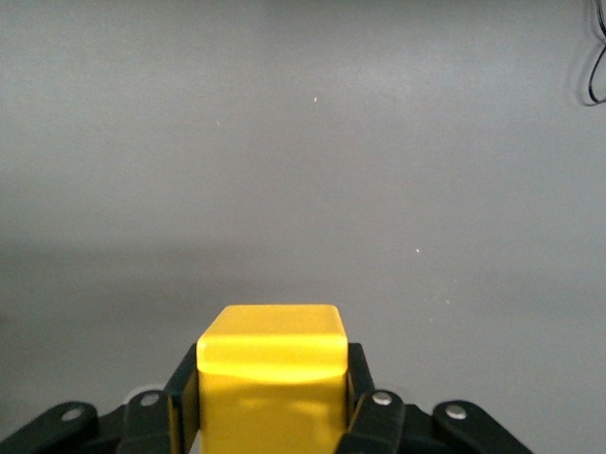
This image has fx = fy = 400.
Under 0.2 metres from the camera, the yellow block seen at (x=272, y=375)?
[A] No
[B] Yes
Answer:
B
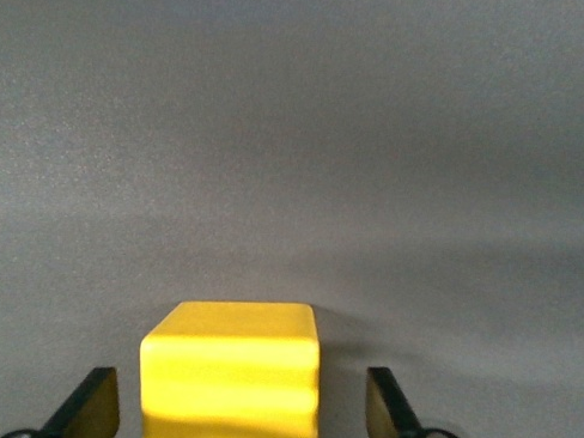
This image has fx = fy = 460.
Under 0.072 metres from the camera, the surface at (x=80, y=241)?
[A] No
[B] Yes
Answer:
A
